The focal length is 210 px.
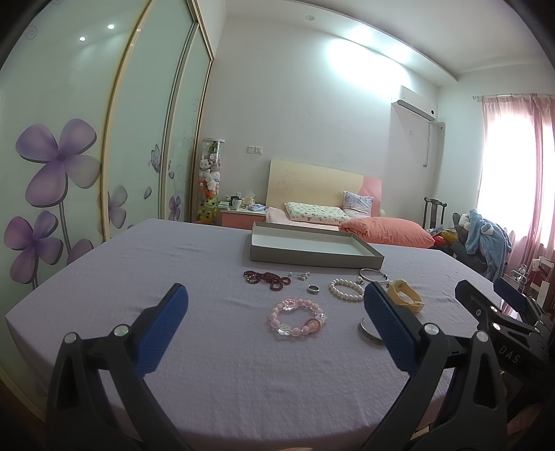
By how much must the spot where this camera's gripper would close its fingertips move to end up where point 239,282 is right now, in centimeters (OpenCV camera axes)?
(-6.5, 6.3, 23.2)

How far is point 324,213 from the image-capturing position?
218.0cm

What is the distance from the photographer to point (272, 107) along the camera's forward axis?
223.9 cm

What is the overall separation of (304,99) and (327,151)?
2.329ft

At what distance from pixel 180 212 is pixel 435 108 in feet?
12.639

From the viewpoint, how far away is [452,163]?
2.268 meters

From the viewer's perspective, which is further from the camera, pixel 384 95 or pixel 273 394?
pixel 384 95

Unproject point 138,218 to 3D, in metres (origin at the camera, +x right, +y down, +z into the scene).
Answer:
(-0.909, -0.055, 1.200)

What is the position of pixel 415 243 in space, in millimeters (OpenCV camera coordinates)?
(1088, 127, 1408)

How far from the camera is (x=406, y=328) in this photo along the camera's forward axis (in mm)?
67

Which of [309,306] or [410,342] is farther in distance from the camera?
[309,306]

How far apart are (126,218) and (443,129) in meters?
4.109

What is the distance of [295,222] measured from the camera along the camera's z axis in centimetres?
205.8

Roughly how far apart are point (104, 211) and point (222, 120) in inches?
74.52

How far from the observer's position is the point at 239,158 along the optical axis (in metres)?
2.362

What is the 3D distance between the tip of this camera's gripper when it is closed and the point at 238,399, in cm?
13.3

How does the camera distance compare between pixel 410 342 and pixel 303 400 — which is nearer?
pixel 410 342

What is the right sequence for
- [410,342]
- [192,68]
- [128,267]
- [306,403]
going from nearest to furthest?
[410,342] → [306,403] → [128,267] → [192,68]

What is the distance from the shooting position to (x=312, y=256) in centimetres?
46.2

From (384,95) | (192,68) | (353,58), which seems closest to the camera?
(192,68)

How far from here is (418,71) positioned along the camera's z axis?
2.136 metres

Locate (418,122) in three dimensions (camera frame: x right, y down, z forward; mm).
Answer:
(2176, -1595, 2442)

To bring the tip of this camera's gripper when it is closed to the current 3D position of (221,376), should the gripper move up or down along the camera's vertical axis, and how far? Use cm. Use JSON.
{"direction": "down", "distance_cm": 11.7}

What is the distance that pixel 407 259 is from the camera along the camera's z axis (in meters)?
0.591

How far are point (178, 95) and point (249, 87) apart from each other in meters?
1.104

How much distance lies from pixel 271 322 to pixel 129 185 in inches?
47.16

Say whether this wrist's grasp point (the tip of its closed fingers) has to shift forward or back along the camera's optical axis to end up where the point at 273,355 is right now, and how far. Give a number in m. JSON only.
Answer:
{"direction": "forward", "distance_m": 0.083}
